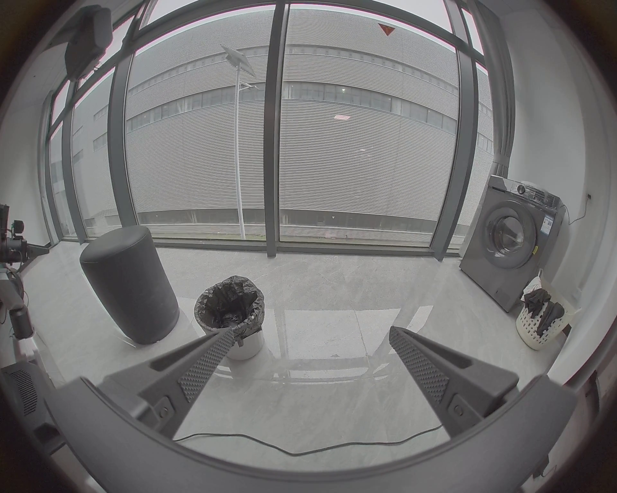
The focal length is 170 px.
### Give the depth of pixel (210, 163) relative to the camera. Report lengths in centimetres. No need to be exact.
102 centimetres

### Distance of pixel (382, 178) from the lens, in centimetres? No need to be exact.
112 centimetres

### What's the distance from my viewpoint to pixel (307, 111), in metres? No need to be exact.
0.90 metres

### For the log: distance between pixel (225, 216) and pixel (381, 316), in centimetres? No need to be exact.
128 centimetres

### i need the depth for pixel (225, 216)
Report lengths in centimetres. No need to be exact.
123 centimetres

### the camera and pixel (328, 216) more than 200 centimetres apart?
No

